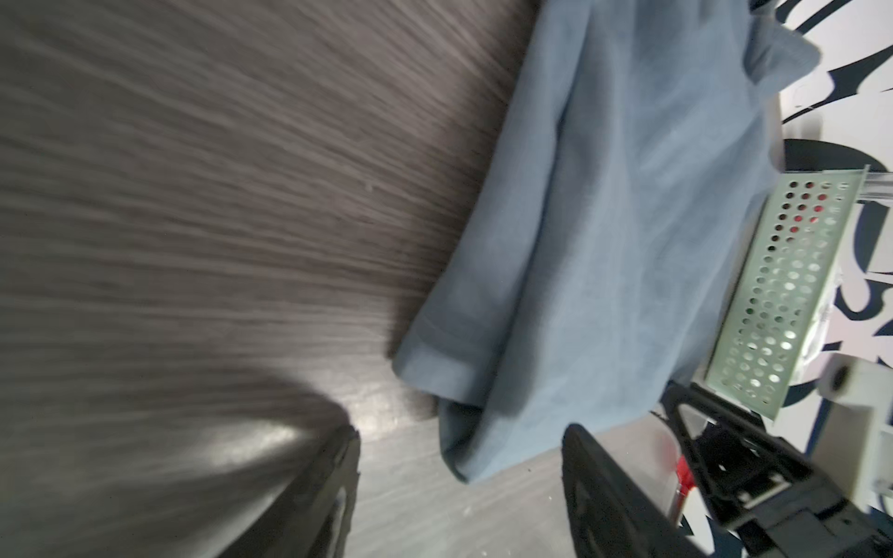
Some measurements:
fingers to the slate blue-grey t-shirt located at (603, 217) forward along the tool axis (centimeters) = 4
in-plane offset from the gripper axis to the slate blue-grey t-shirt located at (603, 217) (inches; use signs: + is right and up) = (+2, +2)
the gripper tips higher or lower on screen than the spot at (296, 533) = higher
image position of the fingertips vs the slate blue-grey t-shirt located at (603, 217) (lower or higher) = lower
